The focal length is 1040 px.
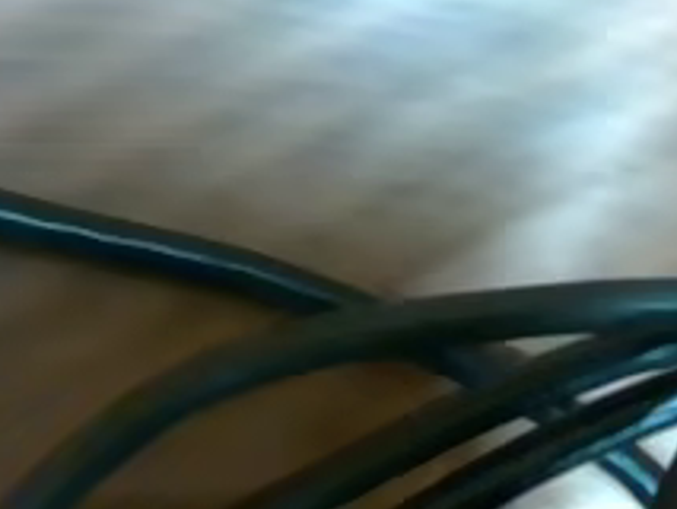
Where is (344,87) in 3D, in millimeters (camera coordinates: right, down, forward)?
(1, -17, 109)

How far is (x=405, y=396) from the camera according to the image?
11.0 centimetres

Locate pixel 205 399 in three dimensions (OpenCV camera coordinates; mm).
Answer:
(-12, 14, 105)

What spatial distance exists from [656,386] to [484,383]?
0.058 feet

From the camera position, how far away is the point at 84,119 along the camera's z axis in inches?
4.30

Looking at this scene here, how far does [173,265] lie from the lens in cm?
10.8

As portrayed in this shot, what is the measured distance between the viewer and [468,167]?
11.0 centimetres

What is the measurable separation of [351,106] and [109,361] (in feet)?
0.114

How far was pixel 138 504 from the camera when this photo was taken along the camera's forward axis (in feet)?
0.362

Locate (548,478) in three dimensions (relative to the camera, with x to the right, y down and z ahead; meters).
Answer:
(0.021, 0.023, 0.104)

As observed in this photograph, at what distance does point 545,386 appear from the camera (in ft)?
0.327

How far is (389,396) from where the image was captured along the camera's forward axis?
11.0 centimetres

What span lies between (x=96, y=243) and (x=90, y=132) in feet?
0.035

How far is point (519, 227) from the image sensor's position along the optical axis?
0.110 meters

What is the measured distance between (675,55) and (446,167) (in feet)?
0.091

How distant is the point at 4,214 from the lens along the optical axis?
0.108 m

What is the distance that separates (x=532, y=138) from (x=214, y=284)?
0.036 m
